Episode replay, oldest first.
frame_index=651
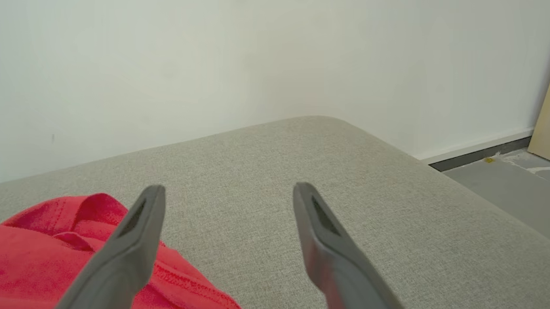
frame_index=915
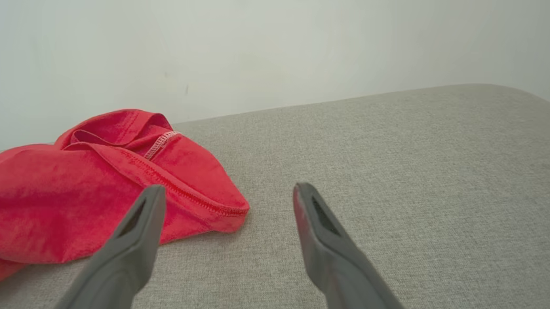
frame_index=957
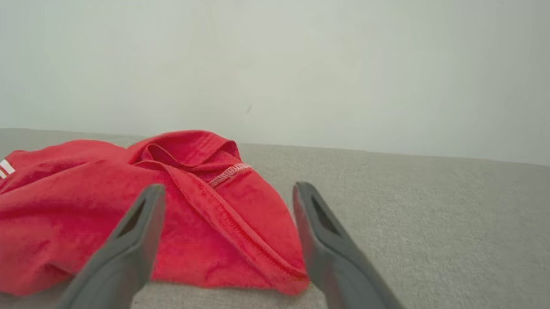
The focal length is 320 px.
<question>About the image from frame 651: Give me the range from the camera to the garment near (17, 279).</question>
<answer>Looks like 16.0 cm.</answer>
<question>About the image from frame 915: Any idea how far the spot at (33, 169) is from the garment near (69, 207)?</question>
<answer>Best guess: 3.7 cm.</answer>
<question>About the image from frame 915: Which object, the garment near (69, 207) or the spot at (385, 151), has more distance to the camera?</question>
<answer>The spot at (385, 151) is farther.</answer>
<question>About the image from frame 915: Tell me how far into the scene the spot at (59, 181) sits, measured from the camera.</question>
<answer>About 22.0 cm from the camera.</answer>
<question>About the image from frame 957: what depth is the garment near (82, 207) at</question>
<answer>Estimated at 20.9 cm.</answer>
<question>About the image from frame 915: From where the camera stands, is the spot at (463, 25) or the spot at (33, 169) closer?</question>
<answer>The spot at (33, 169) is closer to the camera.</answer>
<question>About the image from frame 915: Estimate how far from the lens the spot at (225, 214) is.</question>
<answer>Maybe 22.7 cm.</answer>
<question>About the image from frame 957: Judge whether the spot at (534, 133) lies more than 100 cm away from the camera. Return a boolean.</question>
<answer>False</answer>
